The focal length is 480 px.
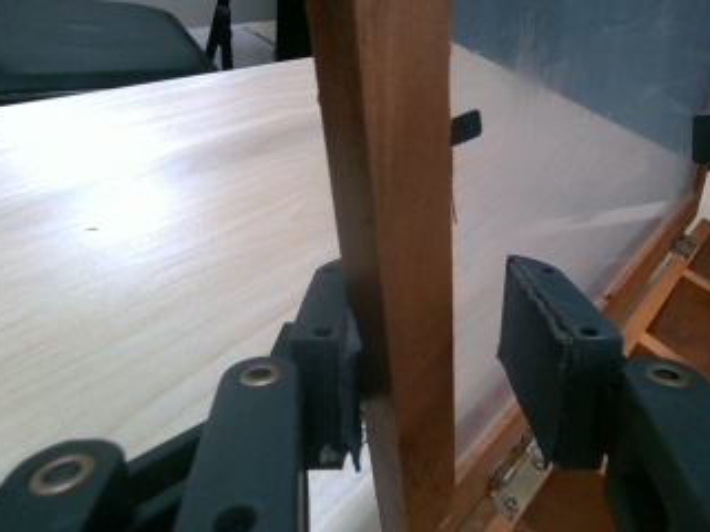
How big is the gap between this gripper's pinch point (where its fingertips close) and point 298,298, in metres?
0.13

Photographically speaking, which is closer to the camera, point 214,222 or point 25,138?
point 214,222

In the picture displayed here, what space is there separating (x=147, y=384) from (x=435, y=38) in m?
0.17

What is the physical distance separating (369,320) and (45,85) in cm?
92.9

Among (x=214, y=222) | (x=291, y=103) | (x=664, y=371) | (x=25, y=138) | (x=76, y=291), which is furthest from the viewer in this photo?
(x=291, y=103)

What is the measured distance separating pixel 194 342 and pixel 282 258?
0.07 meters

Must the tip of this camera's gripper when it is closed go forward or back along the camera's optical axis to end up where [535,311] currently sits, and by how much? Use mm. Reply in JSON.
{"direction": "back", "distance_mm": 31}

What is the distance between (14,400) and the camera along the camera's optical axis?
17.8 cm

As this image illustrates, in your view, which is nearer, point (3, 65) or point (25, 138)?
point (25, 138)

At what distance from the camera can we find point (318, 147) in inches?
13.38

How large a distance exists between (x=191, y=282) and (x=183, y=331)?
0.095 feet

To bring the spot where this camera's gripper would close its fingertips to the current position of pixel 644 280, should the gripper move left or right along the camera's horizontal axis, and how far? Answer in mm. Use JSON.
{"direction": "right", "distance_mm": 117}

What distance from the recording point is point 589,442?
7.1 cm

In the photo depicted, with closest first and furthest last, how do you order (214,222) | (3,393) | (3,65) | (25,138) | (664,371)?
1. (664,371)
2. (3,393)
3. (214,222)
4. (25,138)
5. (3,65)

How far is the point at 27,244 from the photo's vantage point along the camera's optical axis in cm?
23.0

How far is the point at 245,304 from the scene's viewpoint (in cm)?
22.7

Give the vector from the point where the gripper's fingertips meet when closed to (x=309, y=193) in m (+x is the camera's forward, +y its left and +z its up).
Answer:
(0.185, 0.044, 0.052)

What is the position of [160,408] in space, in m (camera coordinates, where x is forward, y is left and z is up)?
(0.184, 0.072, -0.053)

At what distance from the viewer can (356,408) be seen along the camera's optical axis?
80 mm

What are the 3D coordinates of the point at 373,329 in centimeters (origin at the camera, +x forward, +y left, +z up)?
(7.5, -0.3, -1.0)

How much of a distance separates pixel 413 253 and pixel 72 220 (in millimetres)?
231

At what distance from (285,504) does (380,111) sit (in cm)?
4.6

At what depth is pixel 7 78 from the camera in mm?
780

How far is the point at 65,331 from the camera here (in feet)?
0.66

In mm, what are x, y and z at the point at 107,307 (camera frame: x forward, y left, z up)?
(213, 105, -18)

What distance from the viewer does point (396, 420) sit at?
80mm

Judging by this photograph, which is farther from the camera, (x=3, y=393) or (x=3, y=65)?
(x=3, y=65)
